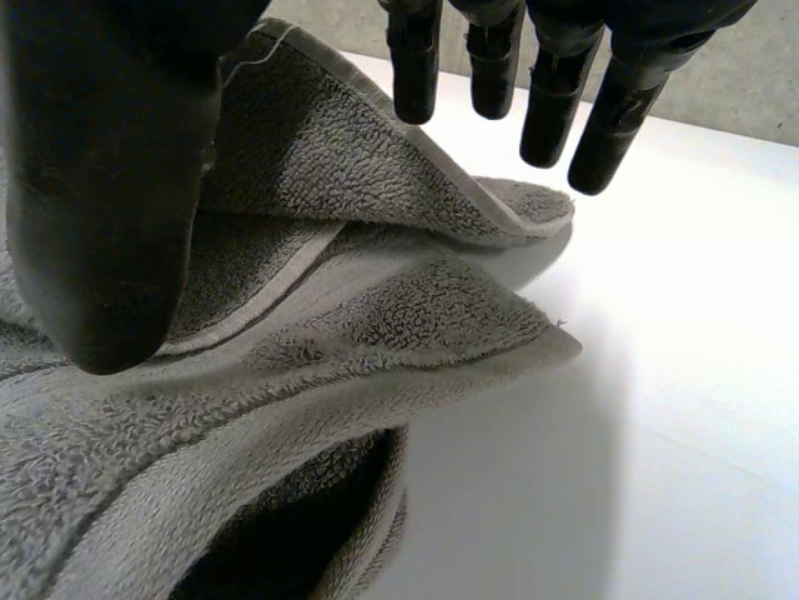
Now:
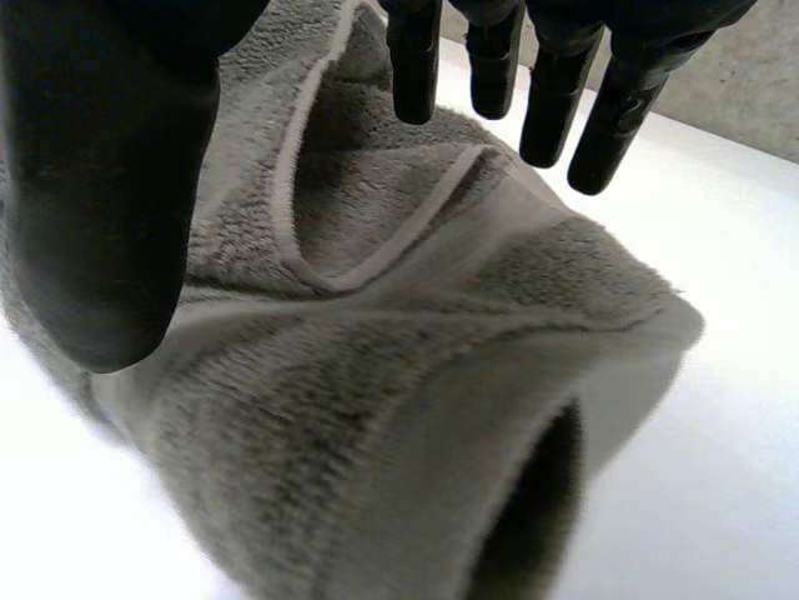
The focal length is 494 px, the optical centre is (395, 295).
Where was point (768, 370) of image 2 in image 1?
[578, 292]
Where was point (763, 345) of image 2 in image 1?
[575, 272]
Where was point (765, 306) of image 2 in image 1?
[578, 238]
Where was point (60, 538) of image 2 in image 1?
out of view
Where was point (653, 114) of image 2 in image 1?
hidden
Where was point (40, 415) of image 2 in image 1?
out of view
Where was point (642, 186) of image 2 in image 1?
[474, 152]
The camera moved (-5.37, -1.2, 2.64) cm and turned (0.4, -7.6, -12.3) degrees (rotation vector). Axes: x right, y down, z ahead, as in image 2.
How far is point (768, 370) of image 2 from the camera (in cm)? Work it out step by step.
Match in image 1: (578, 292)
Lens distortion: small
Corrected for the turn = (578, 292) rotated by (-0.4, 7.6, 12.3) degrees = (652, 344)
Parallax in x = 652 - 768 = -116 px
Pixels from centre = 652 - 395 = 257 px
Depth = (focal length * move right - pixels from centre * move ahead) / parallax = (494 * (-5.37) - 257 * 2.64) / (-116) = (-2652.78 - 678.48) / (-116) = -3331.26 / (-116) = 28.7 cm
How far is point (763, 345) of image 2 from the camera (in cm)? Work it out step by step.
Match in image 1: (575, 272)
Lens distortion: small
Corrected for the turn = (575, 272) rotated by (-0.4, 7.6, 12.3) degrees = (653, 323)
Parallax in x = 653 - 763 = -110 px
Pixels from centre = 653 - 395 = 258 px
Depth = (focal length * move right - pixels from centre * move ahead) / parallax = (494 * (-5.37) - 258 * 2.64) / (-110) = (-2652.78 - 681.12) / (-110) = -3333.9 / (-110) = 30.3 cm
